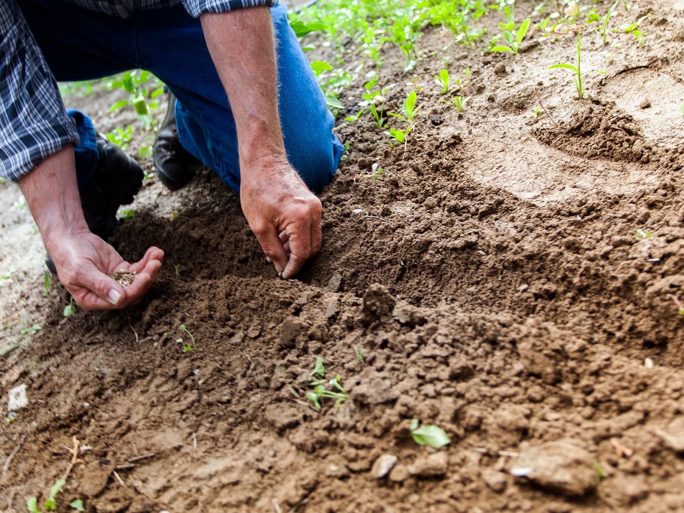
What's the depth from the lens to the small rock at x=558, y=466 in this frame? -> ~0.500 m.
